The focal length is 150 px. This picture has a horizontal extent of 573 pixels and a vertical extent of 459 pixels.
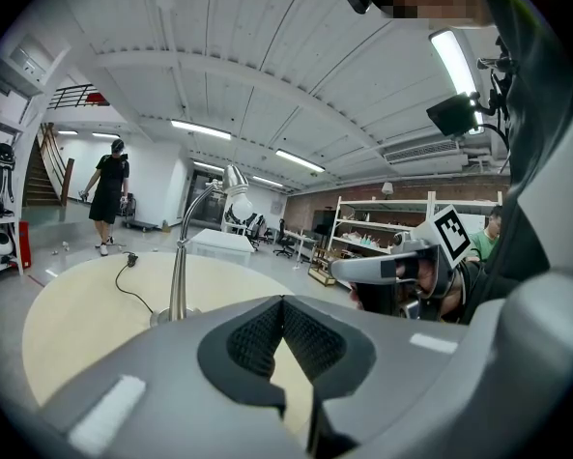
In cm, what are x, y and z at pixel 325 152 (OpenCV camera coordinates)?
(92.0, -182.5, 313.6)

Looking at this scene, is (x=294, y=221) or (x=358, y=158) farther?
(x=294, y=221)

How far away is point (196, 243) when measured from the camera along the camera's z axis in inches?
47.76

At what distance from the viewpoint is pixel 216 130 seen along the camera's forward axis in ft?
7.32

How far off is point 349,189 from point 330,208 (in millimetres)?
786

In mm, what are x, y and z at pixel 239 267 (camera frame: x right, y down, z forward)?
(-309, 248, 912)

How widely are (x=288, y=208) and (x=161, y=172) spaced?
482.3cm

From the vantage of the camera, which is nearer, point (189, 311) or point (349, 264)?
point (349, 264)

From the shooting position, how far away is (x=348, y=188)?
4110 millimetres

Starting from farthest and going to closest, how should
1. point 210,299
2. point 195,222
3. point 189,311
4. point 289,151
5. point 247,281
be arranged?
point 195,222 → point 289,151 → point 247,281 → point 210,299 → point 189,311

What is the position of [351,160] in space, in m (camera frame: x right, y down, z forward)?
(1.548, -1.628, 3.112)

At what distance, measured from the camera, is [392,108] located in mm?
1367

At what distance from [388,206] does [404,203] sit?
494 millimetres

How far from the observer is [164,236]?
11.012 ft

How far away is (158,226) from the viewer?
354.9 cm

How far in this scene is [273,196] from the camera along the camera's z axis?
211.67 inches

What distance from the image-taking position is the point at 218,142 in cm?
350.8

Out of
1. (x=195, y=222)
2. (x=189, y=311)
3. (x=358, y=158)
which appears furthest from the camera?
(x=195, y=222)

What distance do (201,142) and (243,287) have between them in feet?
15.44

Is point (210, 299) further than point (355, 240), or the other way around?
point (355, 240)

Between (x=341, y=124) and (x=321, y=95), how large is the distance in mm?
521

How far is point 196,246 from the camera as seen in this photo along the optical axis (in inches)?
47.57

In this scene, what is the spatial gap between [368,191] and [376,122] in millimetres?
2020
